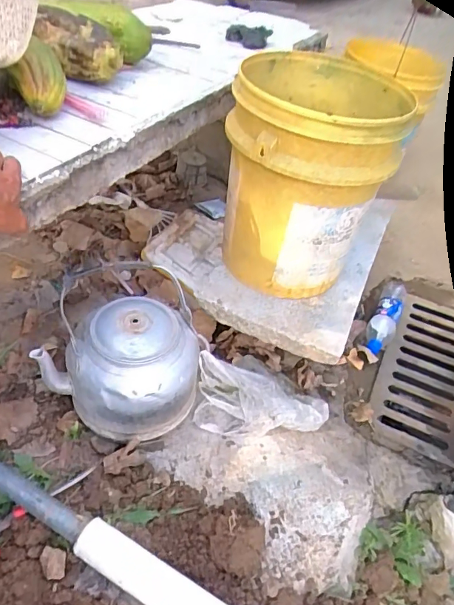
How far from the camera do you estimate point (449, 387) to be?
1110 mm

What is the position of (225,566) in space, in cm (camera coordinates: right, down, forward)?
(-0.2, 38.3, 66.5)

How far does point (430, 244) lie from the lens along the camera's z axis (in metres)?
1.703

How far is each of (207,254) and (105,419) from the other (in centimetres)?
57.1

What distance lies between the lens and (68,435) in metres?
0.798

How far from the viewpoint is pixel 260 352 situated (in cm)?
104.1

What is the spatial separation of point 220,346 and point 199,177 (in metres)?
0.690

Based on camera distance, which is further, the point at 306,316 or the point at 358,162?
the point at 306,316

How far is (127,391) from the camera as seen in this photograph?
2.263ft

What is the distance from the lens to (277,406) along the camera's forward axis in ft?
2.798

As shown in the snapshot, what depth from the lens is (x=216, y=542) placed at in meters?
0.683

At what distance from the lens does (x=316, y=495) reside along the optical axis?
775mm

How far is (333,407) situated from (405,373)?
0.242 m

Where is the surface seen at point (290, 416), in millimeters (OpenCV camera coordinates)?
(118, 211, 854)

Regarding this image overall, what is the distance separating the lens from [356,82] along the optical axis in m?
0.902

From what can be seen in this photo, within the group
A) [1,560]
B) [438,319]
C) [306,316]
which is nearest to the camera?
[1,560]

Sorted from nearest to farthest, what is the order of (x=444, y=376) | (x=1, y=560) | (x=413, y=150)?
(x=1, y=560)
(x=444, y=376)
(x=413, y=150)

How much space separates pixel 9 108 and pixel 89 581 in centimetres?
72.6

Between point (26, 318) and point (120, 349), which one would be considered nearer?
point (120, 349)

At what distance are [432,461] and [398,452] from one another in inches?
2.79

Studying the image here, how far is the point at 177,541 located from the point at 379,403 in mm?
568

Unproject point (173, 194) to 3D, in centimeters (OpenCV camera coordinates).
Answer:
(-16.5, -33.4, 141.6)

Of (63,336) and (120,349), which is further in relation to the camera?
(63,336)
